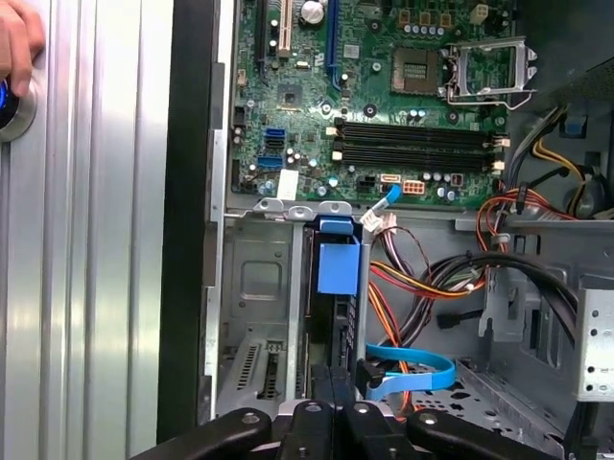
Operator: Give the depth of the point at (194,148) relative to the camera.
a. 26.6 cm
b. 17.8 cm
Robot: b. 17.8 cm
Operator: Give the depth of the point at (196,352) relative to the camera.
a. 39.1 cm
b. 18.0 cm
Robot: b. 18.0 cm
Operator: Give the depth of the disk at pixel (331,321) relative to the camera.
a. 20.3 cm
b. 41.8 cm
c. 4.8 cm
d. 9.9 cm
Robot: a. 20.3 cm
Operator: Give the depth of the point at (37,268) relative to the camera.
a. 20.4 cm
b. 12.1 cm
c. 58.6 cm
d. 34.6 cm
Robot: d. 34.6 cm
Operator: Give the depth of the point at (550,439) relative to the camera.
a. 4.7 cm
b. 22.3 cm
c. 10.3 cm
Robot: b. 22.3 cm
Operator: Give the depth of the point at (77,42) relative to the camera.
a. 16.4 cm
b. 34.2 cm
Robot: b. 34.2 cm
